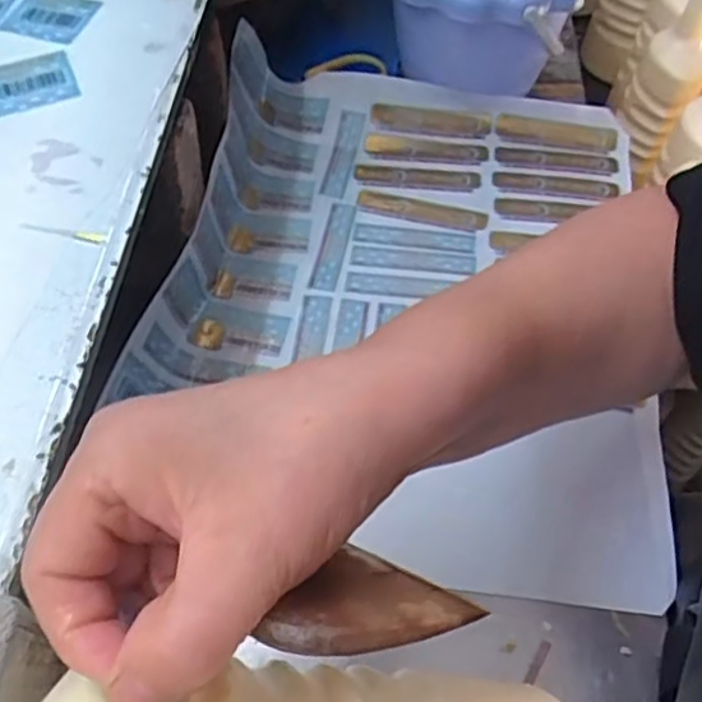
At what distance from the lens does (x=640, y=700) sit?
366 mm

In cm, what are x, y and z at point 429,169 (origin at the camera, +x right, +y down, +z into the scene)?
(5.8, -13.2, 58.1)

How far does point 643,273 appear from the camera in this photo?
1.014ft

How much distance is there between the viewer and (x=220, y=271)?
1.665ft

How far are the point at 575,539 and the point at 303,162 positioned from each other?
1.087 ft

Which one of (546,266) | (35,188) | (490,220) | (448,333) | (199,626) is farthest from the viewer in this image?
(490,220)

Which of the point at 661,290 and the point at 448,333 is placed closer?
the point at 448,333

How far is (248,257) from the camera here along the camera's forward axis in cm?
52.3

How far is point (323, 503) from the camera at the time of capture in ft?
0.667

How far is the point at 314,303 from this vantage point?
1.644ft

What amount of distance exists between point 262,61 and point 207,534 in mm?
475

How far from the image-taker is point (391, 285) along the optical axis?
511 millimetres

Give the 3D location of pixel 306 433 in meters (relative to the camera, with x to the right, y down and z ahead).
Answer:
(-0.012, 0.022, 0.206)

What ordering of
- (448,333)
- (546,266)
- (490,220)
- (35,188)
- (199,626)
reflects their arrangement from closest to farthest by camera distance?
(199,626), (448,333), (546,266), (35,188), (490,220)

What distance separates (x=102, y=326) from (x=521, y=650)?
25.3 cm

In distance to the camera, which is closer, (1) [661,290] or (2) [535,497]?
(1) [661,290]

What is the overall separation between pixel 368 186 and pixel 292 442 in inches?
15.40

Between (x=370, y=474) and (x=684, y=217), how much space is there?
0.206m

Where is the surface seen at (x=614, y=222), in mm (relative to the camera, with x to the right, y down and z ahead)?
(111, -53, 331)

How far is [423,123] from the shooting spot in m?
0.599

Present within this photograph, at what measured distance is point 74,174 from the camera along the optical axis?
0.381 metres

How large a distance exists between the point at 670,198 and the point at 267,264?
262 millimetres
